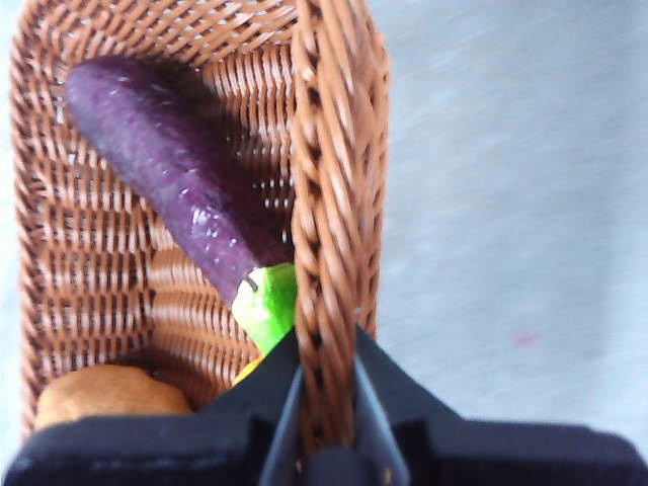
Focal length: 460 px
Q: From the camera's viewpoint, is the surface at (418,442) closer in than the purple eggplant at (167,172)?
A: Yes
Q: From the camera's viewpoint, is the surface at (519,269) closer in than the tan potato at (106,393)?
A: No
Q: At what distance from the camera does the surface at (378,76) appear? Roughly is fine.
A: 13 cm
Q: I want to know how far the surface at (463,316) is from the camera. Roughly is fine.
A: 31 cm
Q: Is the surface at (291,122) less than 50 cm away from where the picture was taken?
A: Yes
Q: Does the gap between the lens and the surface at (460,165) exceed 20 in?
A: No
